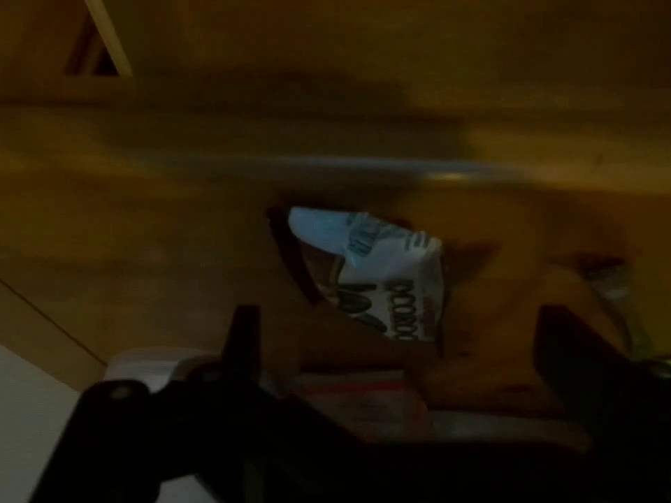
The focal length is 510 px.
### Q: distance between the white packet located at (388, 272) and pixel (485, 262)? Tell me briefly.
Roughly 6.4 centimetres.

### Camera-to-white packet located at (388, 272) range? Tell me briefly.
Somewhere near 23.8 centimetres.

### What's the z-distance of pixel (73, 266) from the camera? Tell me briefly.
Roughly 30.2 centimetres from the viewpoint.

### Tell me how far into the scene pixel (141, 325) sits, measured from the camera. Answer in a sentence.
It's 38.3 centimetres away.

